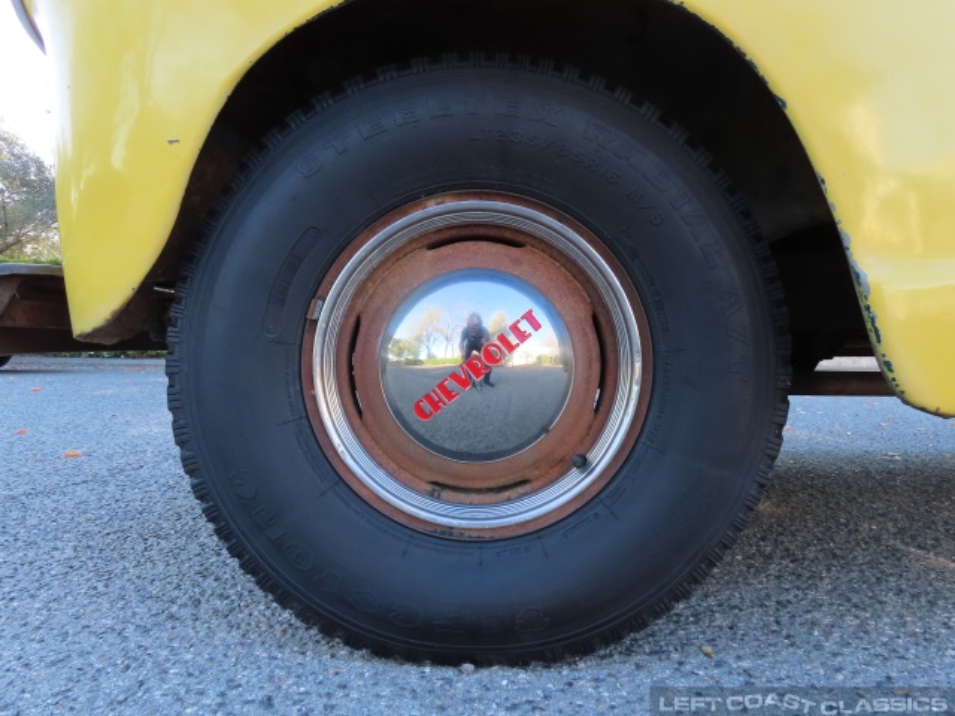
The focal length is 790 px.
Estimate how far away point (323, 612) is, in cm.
98.7
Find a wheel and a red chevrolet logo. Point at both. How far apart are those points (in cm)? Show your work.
Wheel: pixel (561, 346), depth ~ 103.4 cm
Red chevrolet logo: pixel (476, 367), depth ~ 101.9 cm
Difference across the image ~ 11.4 cm
Depth difference = 103.4 - 101.9 = 1.5 cm
Distance = sqrt(difference across the image**2 + depth difference**2) = sqrt(11.4**2 + 1.5**2) = 11.5 cm
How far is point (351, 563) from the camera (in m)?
0.980
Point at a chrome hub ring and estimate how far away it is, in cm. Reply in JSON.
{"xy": [503, 290], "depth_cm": 103.7}
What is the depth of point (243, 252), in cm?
99.2
